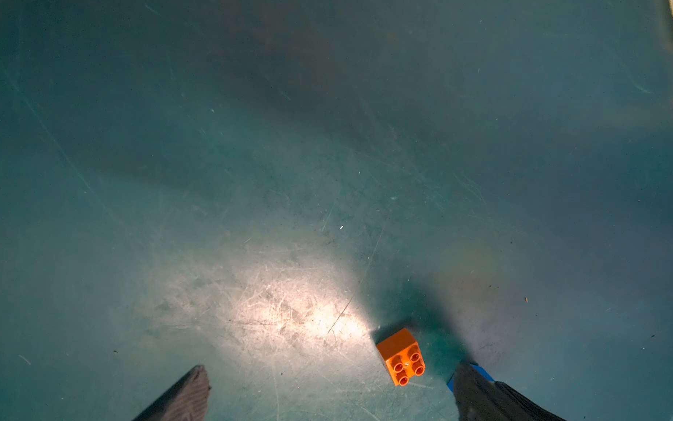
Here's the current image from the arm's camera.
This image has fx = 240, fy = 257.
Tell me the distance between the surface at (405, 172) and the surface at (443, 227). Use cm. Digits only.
5.9
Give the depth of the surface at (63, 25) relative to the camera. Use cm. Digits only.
11.8
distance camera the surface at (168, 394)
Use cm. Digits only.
7.3
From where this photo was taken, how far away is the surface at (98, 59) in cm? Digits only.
12.4
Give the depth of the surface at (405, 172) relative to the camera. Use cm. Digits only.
18.5
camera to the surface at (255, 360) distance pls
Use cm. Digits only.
18.8
